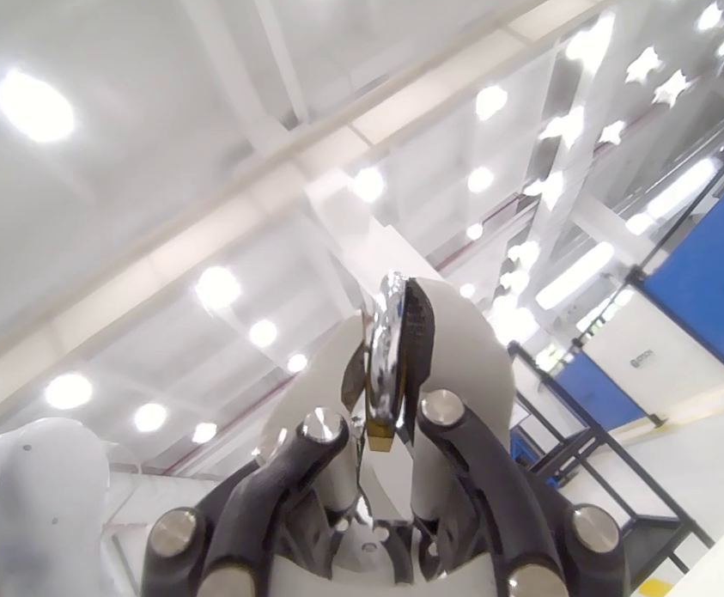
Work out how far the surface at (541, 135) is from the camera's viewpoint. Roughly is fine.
About 427 cm
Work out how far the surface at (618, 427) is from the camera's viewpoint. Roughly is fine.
About 383 cm
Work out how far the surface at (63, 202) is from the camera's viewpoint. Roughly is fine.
About 254 cm
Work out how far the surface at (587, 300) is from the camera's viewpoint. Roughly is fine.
About 529 cm
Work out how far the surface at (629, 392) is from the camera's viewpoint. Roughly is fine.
About 358 cm
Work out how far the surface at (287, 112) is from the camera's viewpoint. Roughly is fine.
About 300 cm
